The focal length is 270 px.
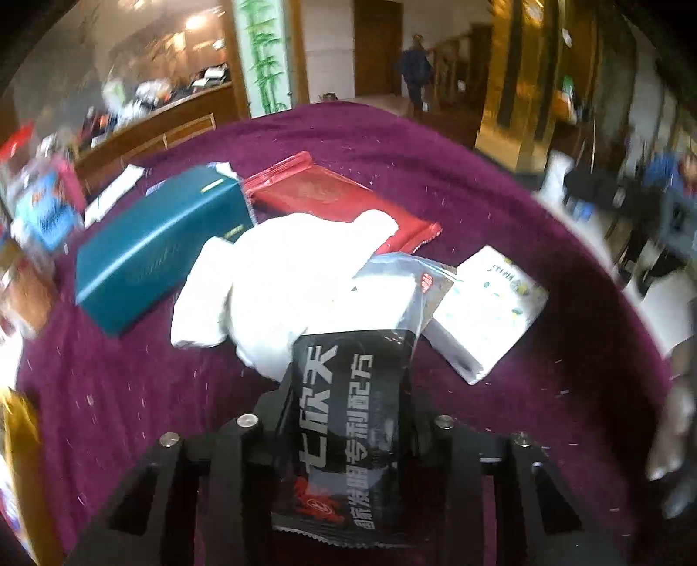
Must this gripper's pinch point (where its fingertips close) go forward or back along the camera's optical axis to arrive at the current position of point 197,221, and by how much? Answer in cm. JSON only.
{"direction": "forward", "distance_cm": 2.9}

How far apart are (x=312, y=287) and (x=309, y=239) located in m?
0.026

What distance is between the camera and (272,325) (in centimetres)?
10.4

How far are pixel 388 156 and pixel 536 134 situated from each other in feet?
6.372

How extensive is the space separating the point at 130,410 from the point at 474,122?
9.901 ft

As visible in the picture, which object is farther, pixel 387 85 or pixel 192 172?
pixel 387 85

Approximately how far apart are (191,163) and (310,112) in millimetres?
251

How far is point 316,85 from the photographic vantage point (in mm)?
3154

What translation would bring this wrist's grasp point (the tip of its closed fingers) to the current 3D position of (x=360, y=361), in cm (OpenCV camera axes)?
(0.6, -1.5, -4.5)

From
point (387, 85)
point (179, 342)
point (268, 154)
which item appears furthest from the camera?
point (387, 85)

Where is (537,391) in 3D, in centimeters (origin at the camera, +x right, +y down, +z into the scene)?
(11.1, 5.2, 11.8)

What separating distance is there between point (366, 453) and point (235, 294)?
81 millimetres

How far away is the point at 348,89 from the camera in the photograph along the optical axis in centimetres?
339.6

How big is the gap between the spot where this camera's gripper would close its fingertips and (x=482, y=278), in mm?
92

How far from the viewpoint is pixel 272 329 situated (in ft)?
0.341

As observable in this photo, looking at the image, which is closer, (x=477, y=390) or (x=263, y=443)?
(x=263, y=443)

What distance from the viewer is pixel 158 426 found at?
0.373 feet

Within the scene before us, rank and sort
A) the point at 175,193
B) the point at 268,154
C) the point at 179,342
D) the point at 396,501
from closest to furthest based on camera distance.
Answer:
the point at 396,501 < the point at 179,342 < the point at 175,193 < the point at 268,154

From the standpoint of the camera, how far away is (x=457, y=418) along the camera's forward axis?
0.116 meters

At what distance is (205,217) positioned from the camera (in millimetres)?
163

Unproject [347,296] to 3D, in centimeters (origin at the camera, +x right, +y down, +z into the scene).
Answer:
(0.1, -0.2, 9.9)

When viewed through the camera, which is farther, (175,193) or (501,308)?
(175,193)

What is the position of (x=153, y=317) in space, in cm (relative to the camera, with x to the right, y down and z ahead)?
(-13.9, 1.2, 15.9)

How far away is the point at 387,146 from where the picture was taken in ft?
1.025

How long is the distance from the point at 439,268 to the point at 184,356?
0.150 meters

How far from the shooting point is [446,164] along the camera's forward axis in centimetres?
27.7

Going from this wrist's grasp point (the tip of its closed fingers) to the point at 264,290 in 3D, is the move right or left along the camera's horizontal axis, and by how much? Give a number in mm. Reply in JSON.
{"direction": "left", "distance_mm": 32}
